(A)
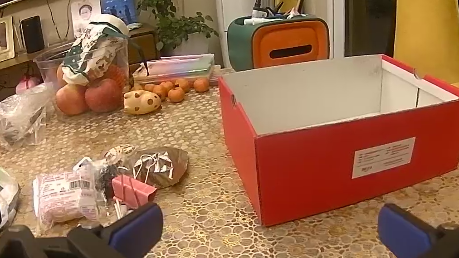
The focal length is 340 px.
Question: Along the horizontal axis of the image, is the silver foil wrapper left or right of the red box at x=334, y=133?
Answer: left

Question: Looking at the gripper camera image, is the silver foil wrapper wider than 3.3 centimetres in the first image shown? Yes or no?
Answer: yes

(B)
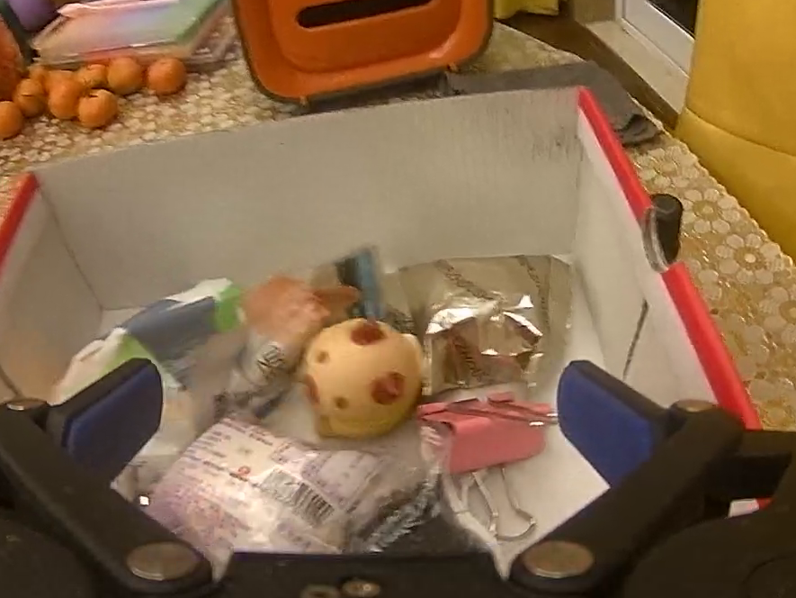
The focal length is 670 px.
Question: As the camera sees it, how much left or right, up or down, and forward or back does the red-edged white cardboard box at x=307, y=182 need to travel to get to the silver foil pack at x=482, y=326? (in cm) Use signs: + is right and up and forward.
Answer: 8.1, -6.5, -3.8

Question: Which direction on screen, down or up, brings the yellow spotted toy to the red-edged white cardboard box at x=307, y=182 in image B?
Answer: up

